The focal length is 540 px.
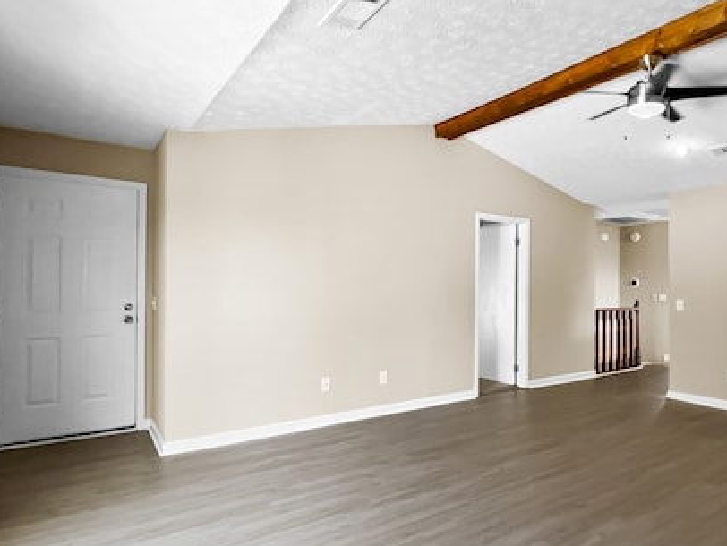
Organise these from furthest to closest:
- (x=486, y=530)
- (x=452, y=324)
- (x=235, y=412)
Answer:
(x=452, y=324)
(x=235, y=412)
(x=486, y=530)

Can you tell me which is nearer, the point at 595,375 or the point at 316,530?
the point at 316,530

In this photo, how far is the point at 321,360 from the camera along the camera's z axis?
4802 mm

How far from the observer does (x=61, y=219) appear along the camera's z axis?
4.52 meters

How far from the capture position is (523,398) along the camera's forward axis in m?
5.77

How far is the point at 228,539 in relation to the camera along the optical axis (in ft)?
9.38

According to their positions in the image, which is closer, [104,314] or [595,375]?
[104,314]

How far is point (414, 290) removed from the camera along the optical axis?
5.32 m

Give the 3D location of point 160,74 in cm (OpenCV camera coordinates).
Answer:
(-112, -111, 309)

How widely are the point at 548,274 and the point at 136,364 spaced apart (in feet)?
14.9

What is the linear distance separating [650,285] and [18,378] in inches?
327

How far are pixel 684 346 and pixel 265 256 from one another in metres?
4.63

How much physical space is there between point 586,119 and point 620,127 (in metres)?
0.35

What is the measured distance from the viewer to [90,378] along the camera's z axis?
467cm

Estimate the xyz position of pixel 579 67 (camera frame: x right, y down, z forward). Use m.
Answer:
(1.54, -1.47, 3.61)

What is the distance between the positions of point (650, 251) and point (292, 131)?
6.52 metres

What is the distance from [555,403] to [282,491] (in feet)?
10.7

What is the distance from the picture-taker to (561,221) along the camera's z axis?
6.50 m

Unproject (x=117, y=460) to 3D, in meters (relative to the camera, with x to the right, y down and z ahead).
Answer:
(-1.72, 1.33, 4.08)

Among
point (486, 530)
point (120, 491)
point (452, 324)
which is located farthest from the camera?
point (452, 324)

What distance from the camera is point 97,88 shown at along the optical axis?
335 centimetres

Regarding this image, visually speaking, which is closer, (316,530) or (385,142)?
(316,530)

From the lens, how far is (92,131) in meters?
4.33
